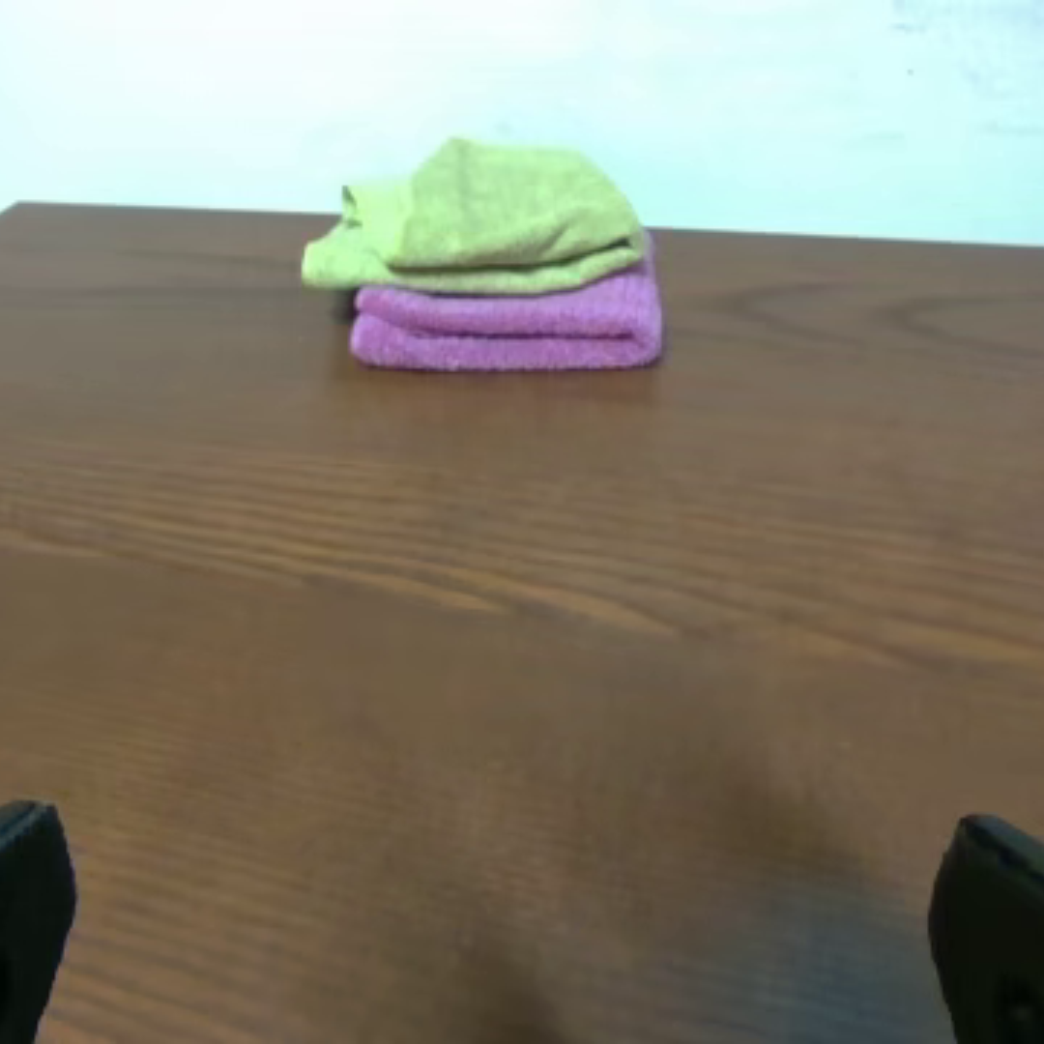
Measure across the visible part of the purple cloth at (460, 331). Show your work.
Actual size ≈ 14.8 cm
Opposite edges: (351, 344), (660, 309)
Apparent size = √((660 − 351)² + (344 − 309)²) = 311 px
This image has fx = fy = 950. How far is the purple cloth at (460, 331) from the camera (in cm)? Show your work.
Depth = focal length × actual size ÷ apparent size = 950 × 14.8 ÷ 311 = 45.2 cm
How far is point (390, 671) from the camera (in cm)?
31.5
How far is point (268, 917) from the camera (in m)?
0.250
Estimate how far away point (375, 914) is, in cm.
24.9
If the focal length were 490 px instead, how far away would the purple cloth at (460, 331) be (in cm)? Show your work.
Depth = focal length × actual size ÷ apparent size = 490 × 14.8 ÷ 311 = 23.3 cm
